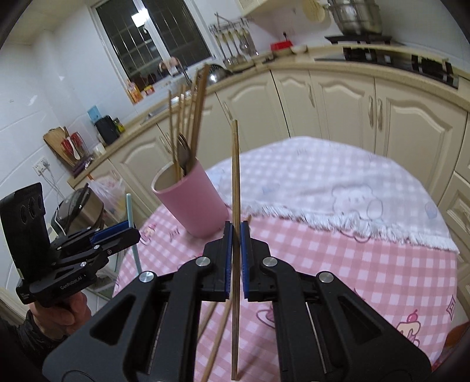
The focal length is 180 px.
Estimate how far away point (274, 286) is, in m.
0.068
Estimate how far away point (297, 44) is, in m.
1.305
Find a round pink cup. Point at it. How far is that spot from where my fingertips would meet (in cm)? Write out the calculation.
Where the fingertips would meet: at (238, 231), depth ≈ 12.9 cm
Round pink cup: at (193, 200), depth ≈ 24.2 cm
Forward = object depth − fingertip depth = 24.2 − 12.9 = 11.3 cm
Right of the fingertips ≈ -6.0 cm
Down from the fingertips ≈ -1.0 cm
Straight-line distance = √(forward² + right² + down²) = √(11.3² + (-6.0)² + (-1.0)²) = 12.8 cm
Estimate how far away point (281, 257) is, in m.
0.210
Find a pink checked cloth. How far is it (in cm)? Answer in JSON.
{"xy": [374, 274], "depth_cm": 13.9}
